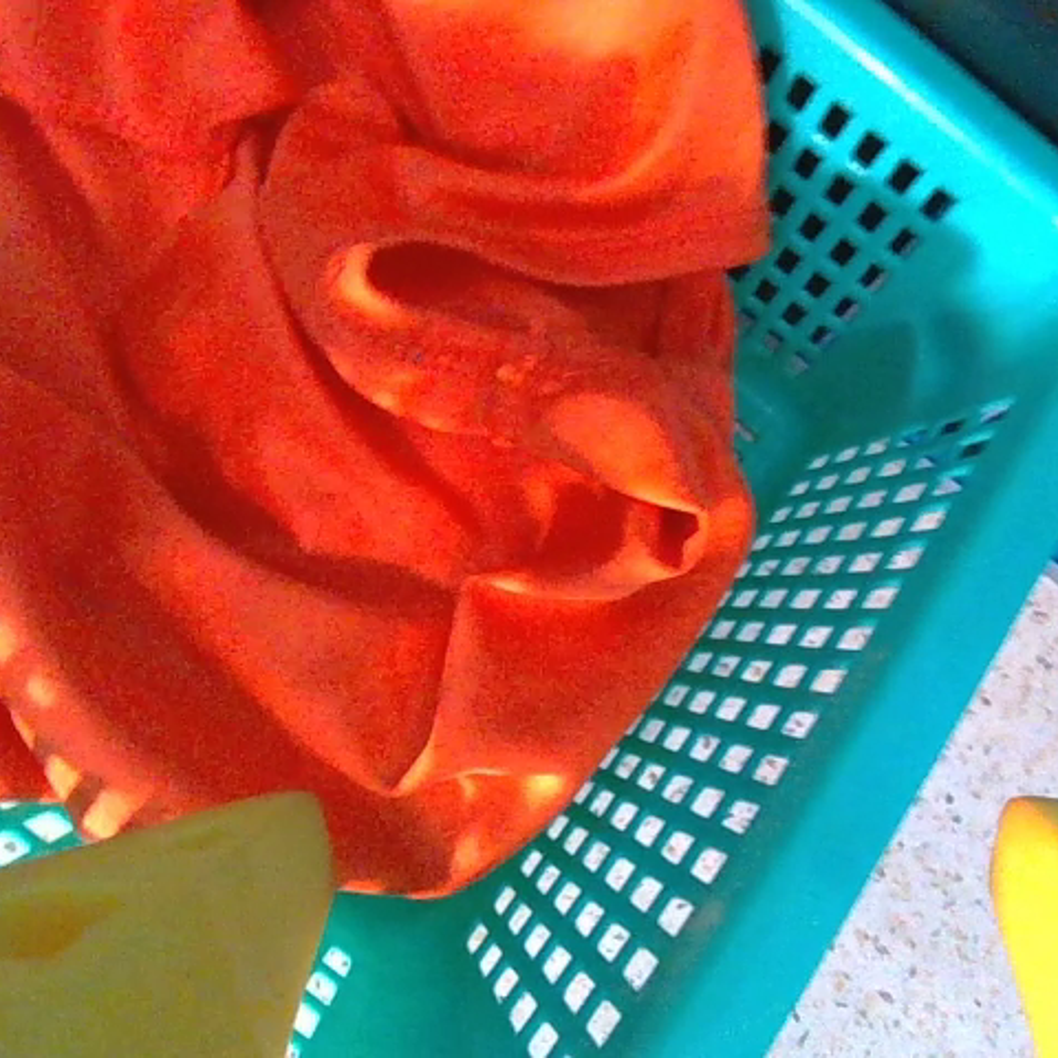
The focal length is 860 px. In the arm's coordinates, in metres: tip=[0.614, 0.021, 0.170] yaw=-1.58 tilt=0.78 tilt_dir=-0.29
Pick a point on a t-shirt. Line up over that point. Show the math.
T-shirt: pixel (338, 441)
Where the gripper would land: (546, 806)
Offset right in the picture ≈ -0.049 m
Offset up in the picture ≈ 0.076 m
Picture right, in the arm's axes = (cos(yaw), sin(yaw)) = (cos(-1.58), sin(-1.58)) = (-0.009, -1.000)
Picture up, in the arm's axes = (-sin(yaw), cos(yaw)) = (1.000, -0.009)
Move = offset right × picture right + offset up × picture up = -0.049 × (-0.009, -1.000) + 0.076 × (1.000, -0.009) = (0.076, 0.048) m
Target = tip + move = (0.614, 0.021) + (0.076, 0.048) = (0.690, 0.069) m
Length of the move = √(0.076² + 0.048²) = 0.090 m
Lined up already (within 0.02 m)? 0.090 ≥ 0.02, so no
